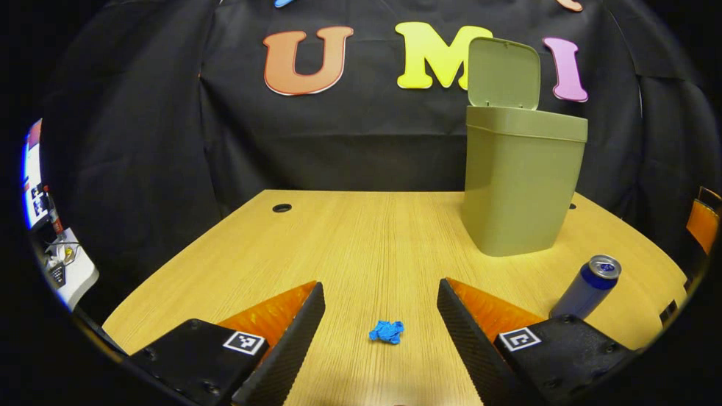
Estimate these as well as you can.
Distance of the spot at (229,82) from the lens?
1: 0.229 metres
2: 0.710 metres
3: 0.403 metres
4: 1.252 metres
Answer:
2
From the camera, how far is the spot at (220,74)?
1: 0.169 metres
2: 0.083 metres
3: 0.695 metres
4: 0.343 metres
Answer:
3
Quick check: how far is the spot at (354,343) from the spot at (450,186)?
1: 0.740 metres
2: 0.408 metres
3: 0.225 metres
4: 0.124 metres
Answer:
1
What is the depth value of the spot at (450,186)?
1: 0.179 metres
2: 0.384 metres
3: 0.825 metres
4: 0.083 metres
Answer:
3
